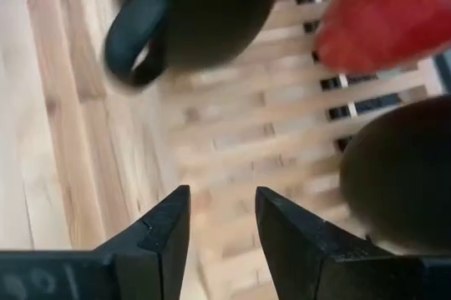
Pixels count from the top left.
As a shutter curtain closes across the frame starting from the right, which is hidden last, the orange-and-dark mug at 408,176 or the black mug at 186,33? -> the black mug
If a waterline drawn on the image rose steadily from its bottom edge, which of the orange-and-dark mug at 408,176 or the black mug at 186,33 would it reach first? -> the orange-and-dark mug
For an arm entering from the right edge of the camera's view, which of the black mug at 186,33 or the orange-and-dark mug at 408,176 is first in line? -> the orange-and-dark mug
